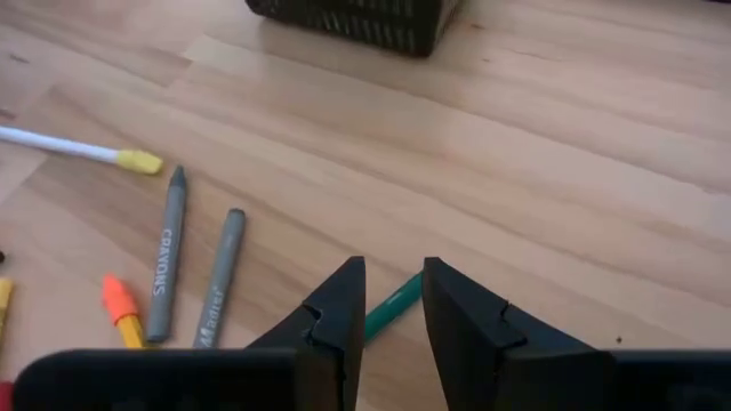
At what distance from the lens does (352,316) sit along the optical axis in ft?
0.233

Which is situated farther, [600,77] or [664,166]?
[600,77]

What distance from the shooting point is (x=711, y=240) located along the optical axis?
149 millimetres

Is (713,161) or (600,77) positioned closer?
(713,161)

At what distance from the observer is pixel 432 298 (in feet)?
0.308

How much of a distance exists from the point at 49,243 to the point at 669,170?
29.9 centimetres

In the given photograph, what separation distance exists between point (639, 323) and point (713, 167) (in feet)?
0.281

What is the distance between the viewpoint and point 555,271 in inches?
5.93

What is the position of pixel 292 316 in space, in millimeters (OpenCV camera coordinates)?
(-13, 20, 69)

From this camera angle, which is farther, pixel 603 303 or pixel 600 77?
pixel 600 77

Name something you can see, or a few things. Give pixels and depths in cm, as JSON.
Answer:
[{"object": "green crayon", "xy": [392, 305], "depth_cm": 14.5}]

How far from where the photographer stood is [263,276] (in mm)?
164

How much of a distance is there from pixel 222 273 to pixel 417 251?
0.085 m

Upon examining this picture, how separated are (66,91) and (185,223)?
0.149 meters

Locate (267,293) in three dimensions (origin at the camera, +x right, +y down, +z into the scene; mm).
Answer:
(-41, 37, 160)

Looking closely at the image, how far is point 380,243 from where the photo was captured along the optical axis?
165 mm

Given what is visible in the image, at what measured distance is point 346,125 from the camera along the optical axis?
20.0 cm

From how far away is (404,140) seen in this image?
0.624ft
